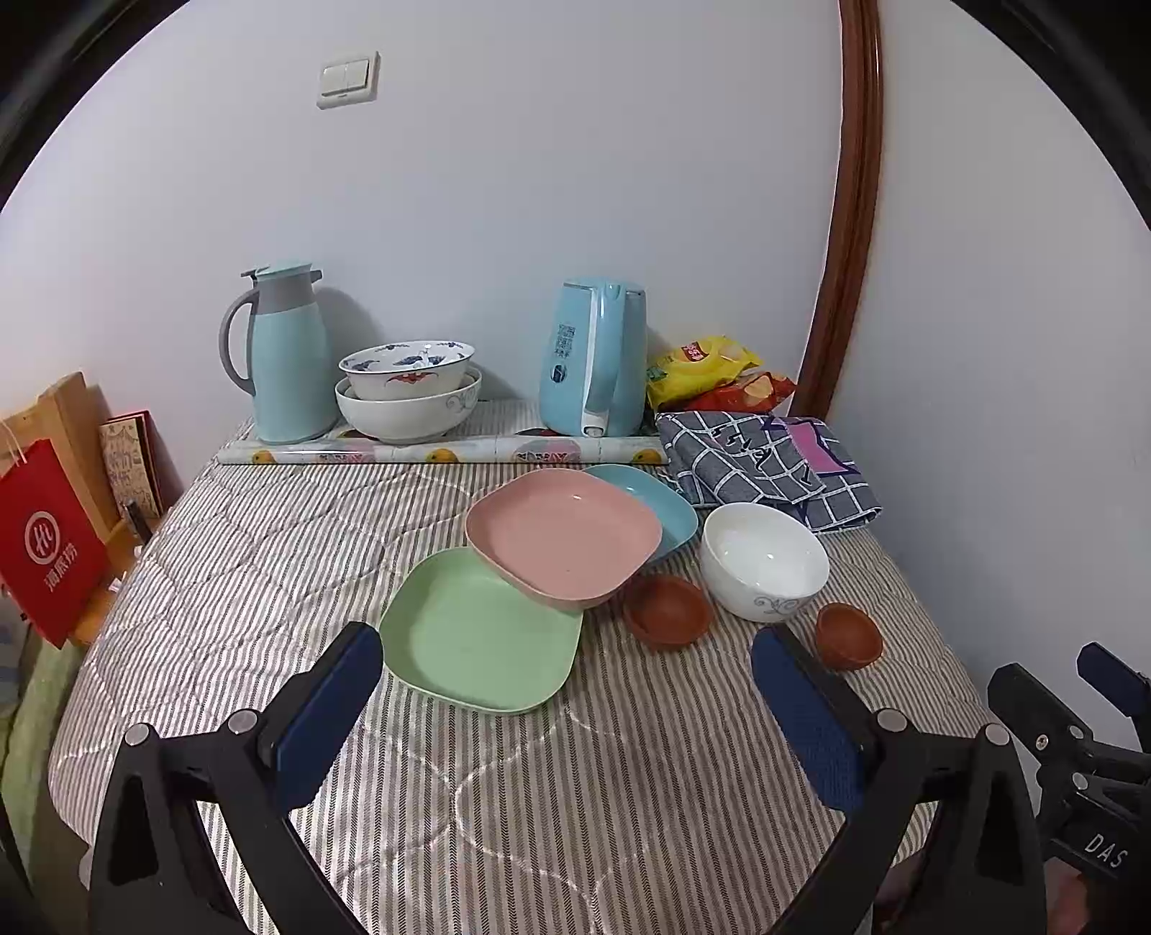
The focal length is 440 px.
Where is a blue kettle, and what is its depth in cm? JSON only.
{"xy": [597, 345], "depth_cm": 45.5}
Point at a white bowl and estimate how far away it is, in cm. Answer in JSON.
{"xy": [765, 563], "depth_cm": 39.0}
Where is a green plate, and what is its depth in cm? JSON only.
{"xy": [469, 641], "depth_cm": 32.0}
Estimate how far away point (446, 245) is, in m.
0.536
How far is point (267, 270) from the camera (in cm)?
40.3
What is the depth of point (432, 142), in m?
0.441
